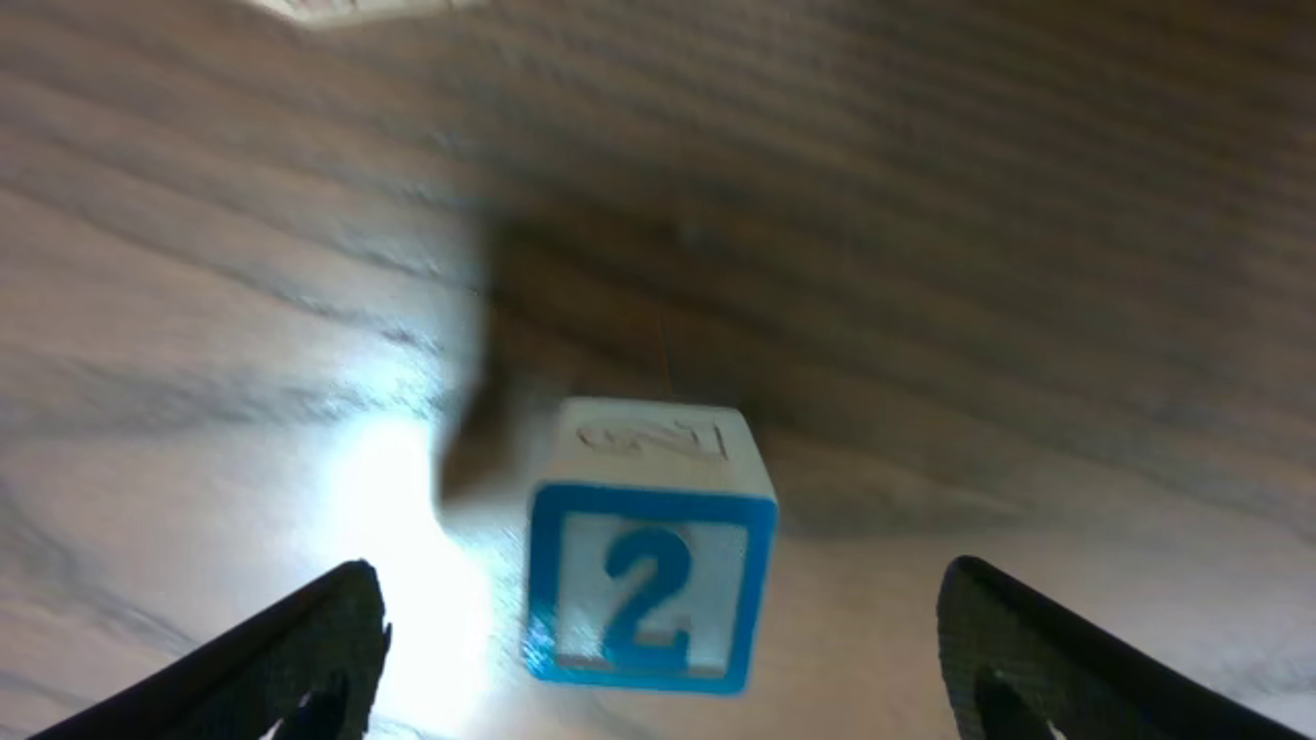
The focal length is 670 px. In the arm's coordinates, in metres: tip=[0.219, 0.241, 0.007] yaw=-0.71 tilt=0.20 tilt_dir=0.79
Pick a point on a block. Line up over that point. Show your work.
Block: pixel (654, 500)
Going straight down, the gripper lands at: (650, 611)
Error right in the picture ~ 0.000 m
Error up in the picture ~ 0.021 m
Picture right, in the arm's axes = (cos(yaw), sin(yaw)) = (cos(-0.71), sin(-0.71)) = (0.758, -0.652)
Picture up, in the arm's axes = (-sin(yaw), cos(yaw)) = (0.652, 0.758)
Move = error right * picture right + error up * picture up = 0.000 * (0.758, -0.652) + 0.021 * (0.652, 0.758) = (0.014, 0.016) m
Target = tip + move = (0.219, 0.241) + (0.014, 0.016) = (0.233, 0.257) m
Length of the move = sqrt(0.014**2 + 0.016**2) = 0.021 m
Lined up before the move (within 0.02 m)? 0.021 >= 0.02, so no
